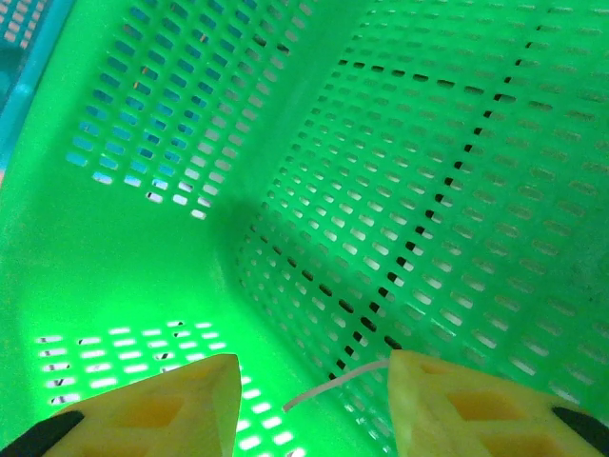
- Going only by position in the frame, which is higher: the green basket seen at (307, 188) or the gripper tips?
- In the frame, the green basket seen at (307, 188) appears higher than the gripper tips.
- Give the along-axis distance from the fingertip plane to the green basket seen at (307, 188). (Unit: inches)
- 4.0 in in the pointing direction.
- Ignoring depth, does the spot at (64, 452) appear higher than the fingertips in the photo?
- No.
